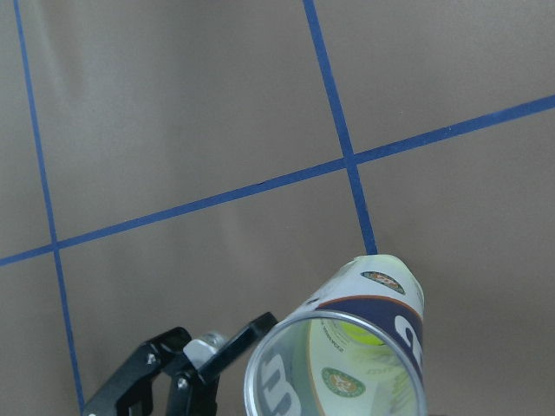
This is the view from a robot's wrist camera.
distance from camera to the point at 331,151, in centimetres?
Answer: 38.0
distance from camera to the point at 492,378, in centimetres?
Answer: 32.8
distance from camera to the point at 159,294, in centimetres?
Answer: 45.8
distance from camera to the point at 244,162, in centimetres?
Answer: 41.6
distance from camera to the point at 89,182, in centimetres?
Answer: 49.8
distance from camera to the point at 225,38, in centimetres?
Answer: 42.4
